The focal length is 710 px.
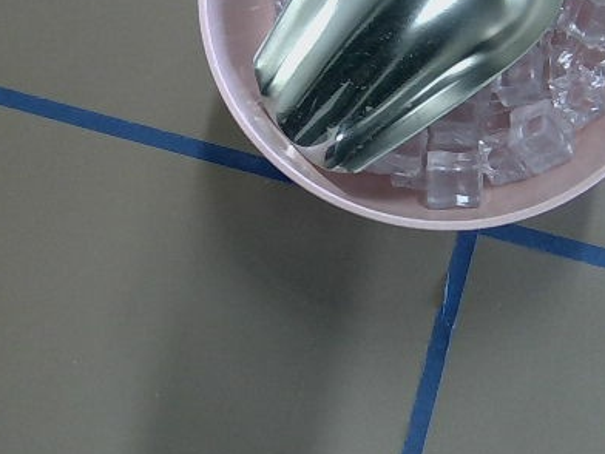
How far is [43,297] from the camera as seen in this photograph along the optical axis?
38.6 centimetres

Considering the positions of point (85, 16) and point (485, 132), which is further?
point (85, 16)

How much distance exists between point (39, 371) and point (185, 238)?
0.102 metres

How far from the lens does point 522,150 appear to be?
1.052 feet

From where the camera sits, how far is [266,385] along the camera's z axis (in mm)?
373

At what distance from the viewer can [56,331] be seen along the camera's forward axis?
1.260 ft

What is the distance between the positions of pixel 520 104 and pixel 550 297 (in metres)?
0.104

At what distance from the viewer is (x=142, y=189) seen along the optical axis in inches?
15.17

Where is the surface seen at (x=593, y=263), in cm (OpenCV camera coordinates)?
(14.9, 1.9, 36.2)

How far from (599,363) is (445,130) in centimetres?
14.5

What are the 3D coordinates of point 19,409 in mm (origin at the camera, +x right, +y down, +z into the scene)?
(-146, 94, 383)

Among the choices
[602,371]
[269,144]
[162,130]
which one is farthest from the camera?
[162,130]

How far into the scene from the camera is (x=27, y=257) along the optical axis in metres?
0.388

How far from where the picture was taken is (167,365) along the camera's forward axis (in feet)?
1.240

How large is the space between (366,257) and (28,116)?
19.9cm

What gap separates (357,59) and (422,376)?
0.164 meters

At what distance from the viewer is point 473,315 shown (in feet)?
1.200

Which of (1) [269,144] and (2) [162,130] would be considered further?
(2) [162,130]

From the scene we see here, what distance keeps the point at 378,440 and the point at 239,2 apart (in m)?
0.225

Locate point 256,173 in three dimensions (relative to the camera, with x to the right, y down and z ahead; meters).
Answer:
(-0.024, -0.029, 0.381)

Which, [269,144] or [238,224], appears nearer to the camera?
[269,144]

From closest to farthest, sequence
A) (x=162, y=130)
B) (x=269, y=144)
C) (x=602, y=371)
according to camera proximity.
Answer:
(x=269, y=144) < (x=602, y=371) < (x=162, y=130)

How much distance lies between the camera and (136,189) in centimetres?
38.6
